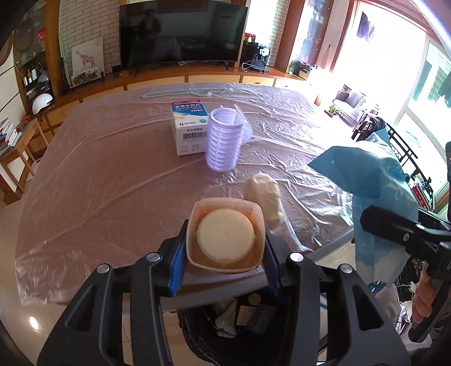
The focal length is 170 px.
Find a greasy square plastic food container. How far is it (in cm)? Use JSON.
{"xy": [225, 233], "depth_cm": 9.8}
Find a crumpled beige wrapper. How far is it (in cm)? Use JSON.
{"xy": [263, 194], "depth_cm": 14.5}
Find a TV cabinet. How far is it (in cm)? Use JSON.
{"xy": [183, 76], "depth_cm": 134.5}
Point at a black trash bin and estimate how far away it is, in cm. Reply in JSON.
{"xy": [239, 318], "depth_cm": 33.4}
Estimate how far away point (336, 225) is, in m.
0.189
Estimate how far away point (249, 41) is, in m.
1.555
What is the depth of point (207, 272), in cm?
13.9
